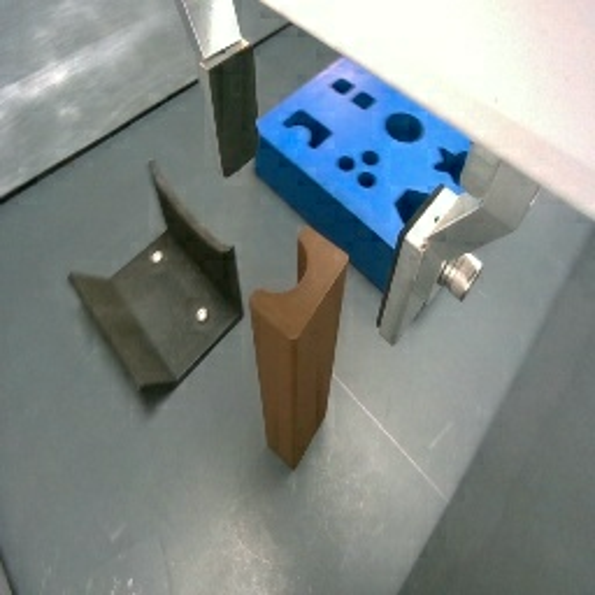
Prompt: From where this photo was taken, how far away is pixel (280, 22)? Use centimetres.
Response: Roughly 59.7 centimetres from the viewpoint.

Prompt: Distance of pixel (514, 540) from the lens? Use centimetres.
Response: Close to 22.1 centimetres.

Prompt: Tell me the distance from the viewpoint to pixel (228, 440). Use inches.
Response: It's about 11.6 inches away.

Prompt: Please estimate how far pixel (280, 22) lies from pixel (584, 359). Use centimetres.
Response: Approximately 55.1 centimetres.

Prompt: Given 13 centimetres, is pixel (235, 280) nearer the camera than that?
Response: No.

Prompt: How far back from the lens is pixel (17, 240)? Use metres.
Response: That's 0.395 metres.

